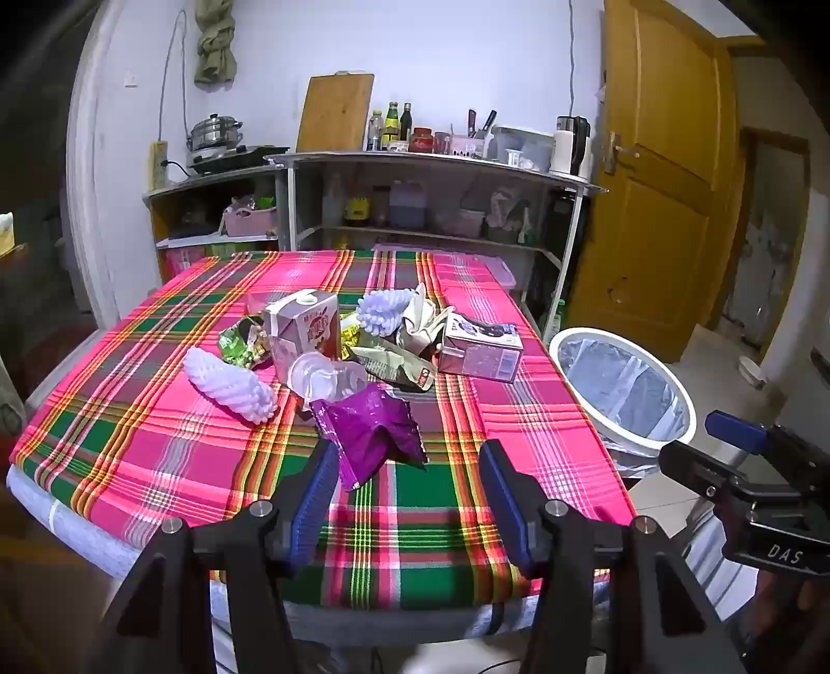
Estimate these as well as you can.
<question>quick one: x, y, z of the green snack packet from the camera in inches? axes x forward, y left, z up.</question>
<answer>(10.8, 6.5, 0.6)</answer>
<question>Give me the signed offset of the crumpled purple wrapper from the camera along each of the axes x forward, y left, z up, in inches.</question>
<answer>(7.2, 0.9, -1.7)</answer>
